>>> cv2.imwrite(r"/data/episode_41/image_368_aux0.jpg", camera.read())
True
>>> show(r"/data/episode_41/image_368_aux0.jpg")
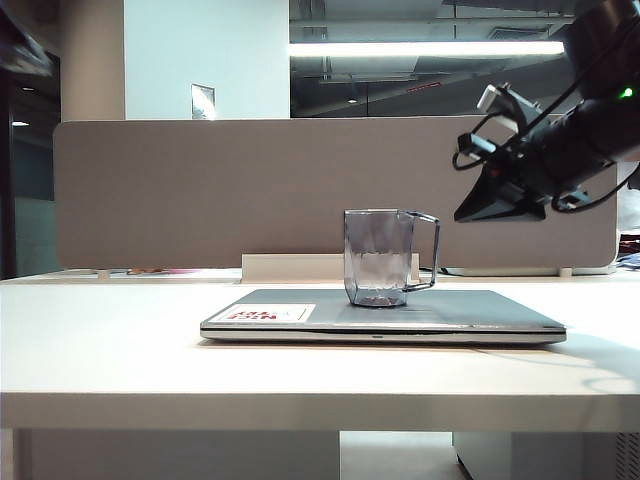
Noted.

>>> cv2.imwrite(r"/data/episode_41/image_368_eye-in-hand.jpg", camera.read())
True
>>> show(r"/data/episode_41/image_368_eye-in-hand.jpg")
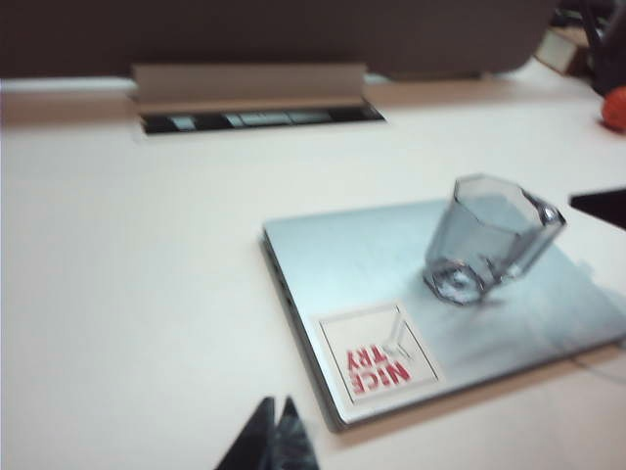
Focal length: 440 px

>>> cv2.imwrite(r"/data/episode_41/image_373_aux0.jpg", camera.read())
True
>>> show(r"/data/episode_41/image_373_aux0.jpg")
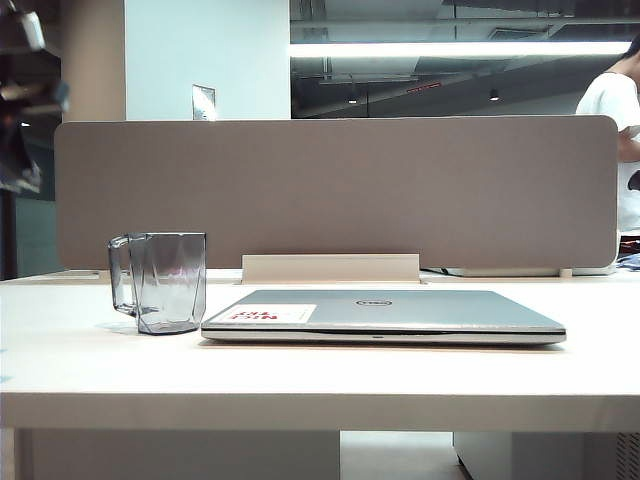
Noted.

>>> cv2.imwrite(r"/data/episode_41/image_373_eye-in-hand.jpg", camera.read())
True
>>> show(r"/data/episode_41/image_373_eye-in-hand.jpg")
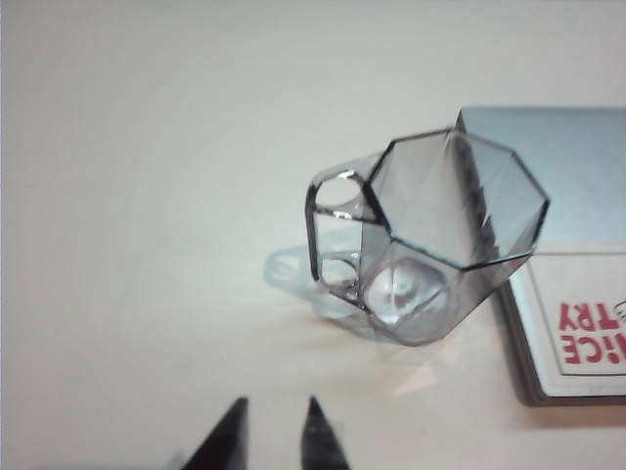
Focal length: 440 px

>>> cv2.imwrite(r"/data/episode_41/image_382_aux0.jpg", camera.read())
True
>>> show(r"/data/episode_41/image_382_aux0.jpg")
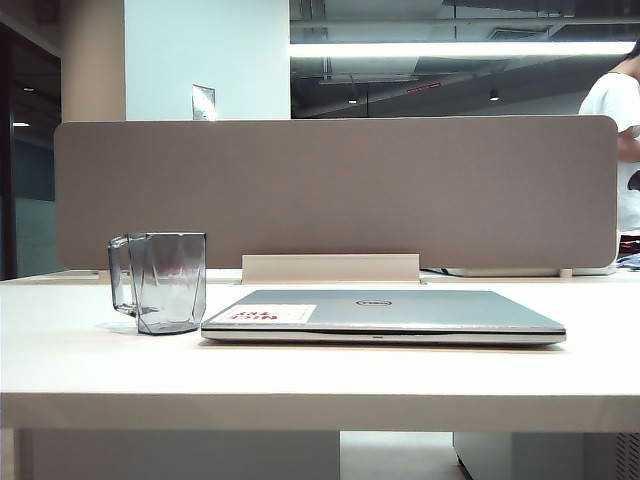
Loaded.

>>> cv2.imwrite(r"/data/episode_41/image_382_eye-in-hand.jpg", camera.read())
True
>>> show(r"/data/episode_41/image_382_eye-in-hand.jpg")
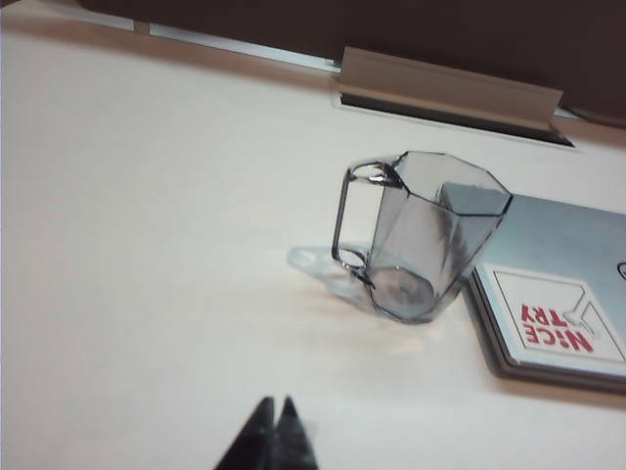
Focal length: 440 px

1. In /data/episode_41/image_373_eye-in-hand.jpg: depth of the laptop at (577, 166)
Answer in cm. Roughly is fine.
Around 33 centimetres.
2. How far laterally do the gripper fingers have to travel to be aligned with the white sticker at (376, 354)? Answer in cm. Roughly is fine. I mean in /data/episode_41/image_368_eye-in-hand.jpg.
Maybe 5 centimetres to the right.
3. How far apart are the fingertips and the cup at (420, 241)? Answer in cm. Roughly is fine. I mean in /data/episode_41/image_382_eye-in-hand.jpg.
Looks like 20 centimetres.
